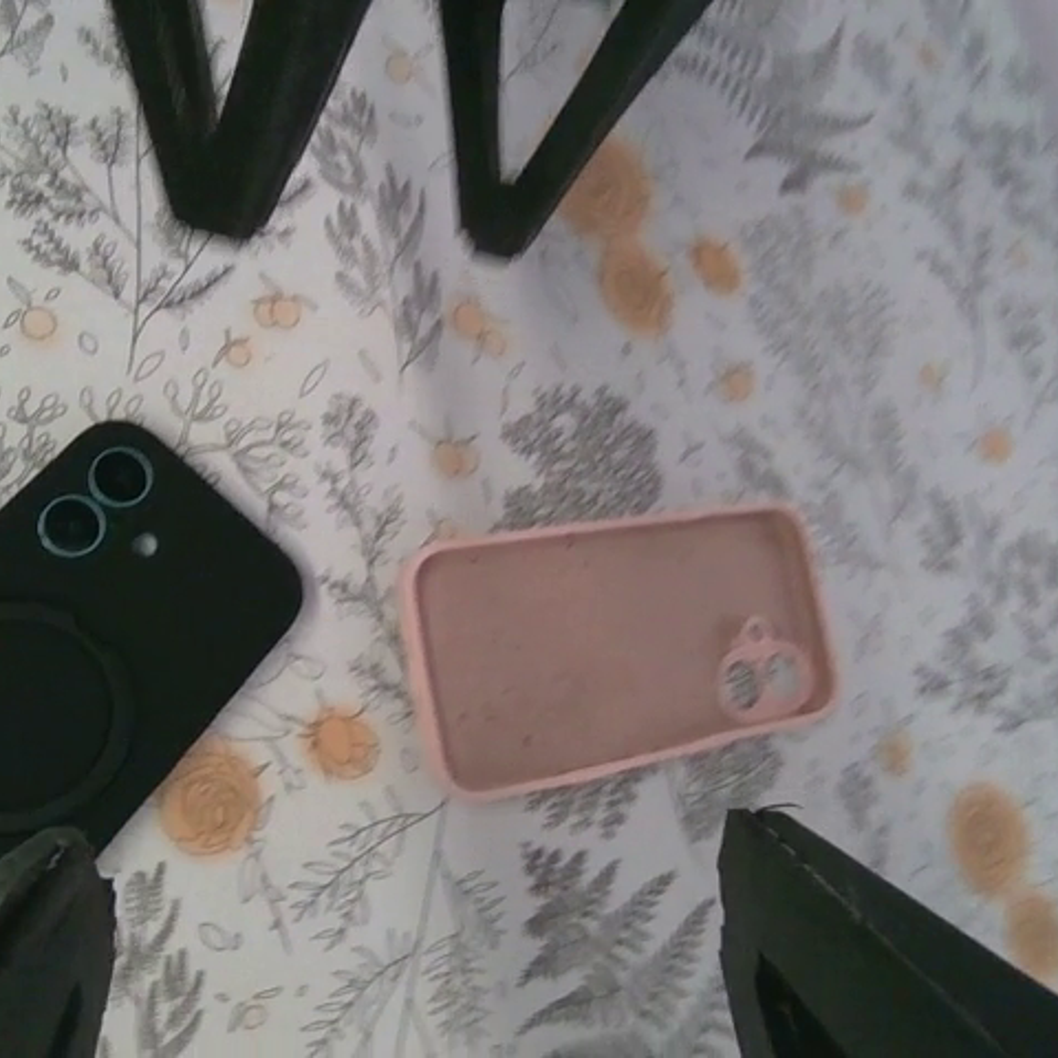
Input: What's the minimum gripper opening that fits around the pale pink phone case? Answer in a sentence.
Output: A grasp on the pale pink phone case requires a jaw opening of about 7.8 cm.
